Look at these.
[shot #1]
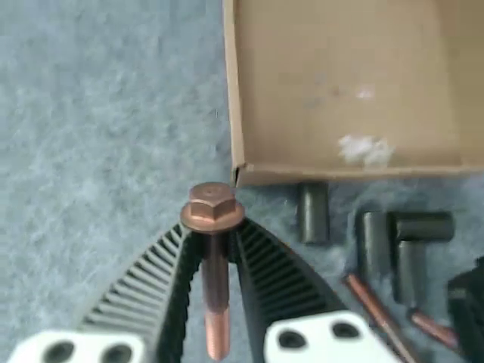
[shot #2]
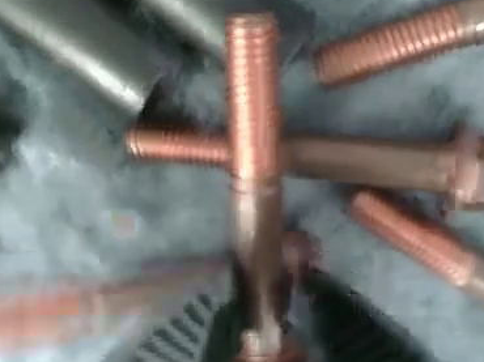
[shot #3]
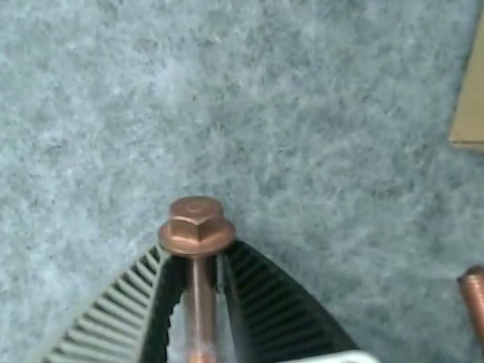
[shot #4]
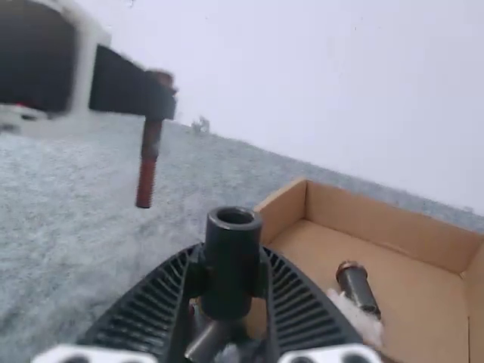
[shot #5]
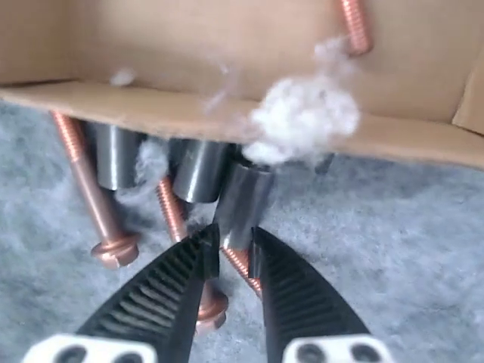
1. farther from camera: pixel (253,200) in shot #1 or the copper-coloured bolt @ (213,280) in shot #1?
Pixel (253,200) in shot #1.
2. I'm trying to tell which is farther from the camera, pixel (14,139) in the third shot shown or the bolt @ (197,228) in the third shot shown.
Pixel (14,139) in the third shot shown.
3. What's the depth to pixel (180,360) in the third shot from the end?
0.135 metres.
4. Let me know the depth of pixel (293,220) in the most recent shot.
0.143 metres.
